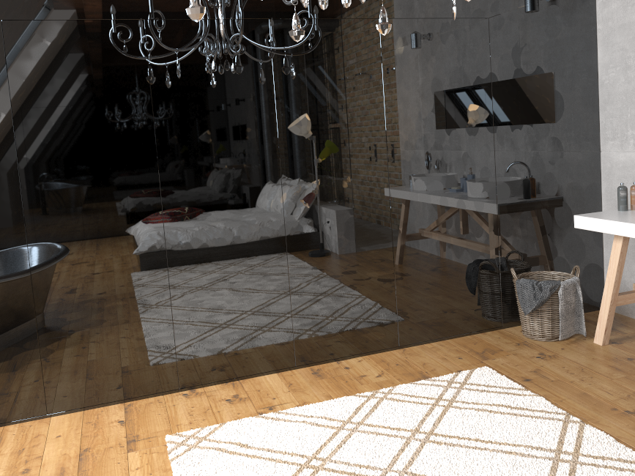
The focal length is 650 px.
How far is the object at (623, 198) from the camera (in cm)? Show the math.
Edges: (622, 182), (622, 211)
Physical span ≈ 17.1 cm
Span in pixels = 211 - 182 = 29 px
Distance = focal length · physical span / span in pixels = 650 · 17.1 / 29 = 383.3 cm
